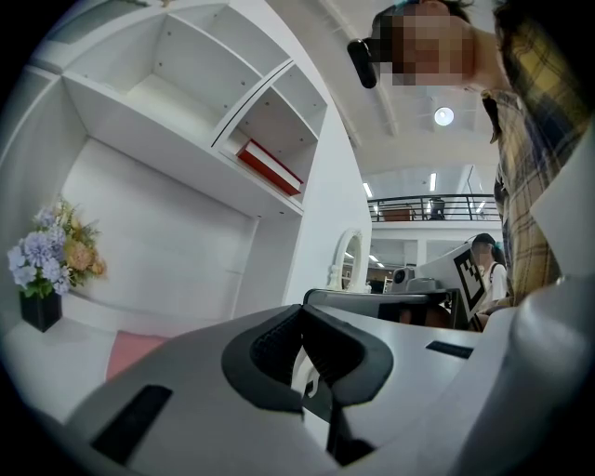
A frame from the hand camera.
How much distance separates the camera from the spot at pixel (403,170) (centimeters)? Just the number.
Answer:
357.5
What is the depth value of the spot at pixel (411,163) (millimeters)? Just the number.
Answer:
3318
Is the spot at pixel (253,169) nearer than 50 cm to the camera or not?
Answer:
Yes
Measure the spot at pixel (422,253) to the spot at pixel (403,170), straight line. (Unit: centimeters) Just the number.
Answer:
273.4
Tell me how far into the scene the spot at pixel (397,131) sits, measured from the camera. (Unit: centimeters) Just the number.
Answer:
273.1
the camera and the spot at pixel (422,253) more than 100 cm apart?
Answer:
Yes
